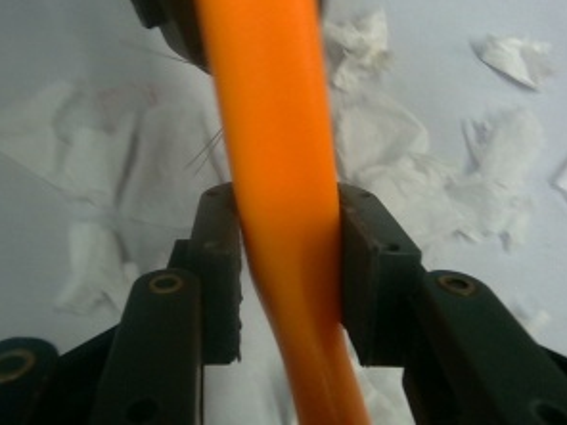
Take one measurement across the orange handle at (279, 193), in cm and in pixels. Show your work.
True span ≈ 2.1 cm
Endpoints: (236, 199), (335, 187)
Span in pixels = √((335 − 236)² + (199 − 187)²) = 100 px
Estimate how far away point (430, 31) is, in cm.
23.1
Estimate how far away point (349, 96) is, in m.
0.208
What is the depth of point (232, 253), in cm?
7.6
